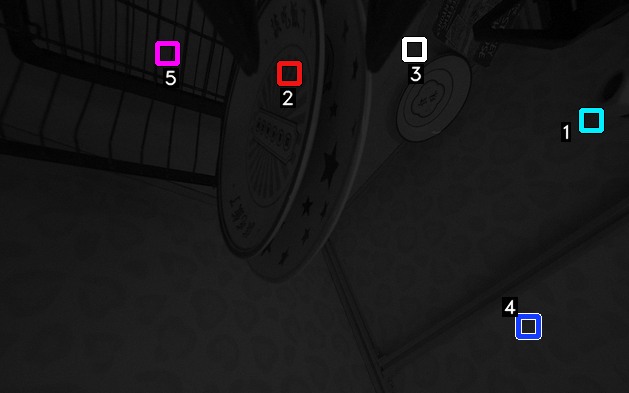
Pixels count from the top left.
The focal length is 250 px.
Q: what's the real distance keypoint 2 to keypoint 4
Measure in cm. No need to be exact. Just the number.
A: 58
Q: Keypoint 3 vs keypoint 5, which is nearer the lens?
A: keypoint 5
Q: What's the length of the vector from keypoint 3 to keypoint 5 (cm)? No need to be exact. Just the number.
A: 46
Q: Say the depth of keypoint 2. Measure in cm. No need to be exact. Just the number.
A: 19
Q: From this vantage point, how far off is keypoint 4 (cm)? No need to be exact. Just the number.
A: 46
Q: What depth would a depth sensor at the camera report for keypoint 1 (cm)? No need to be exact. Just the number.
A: 49
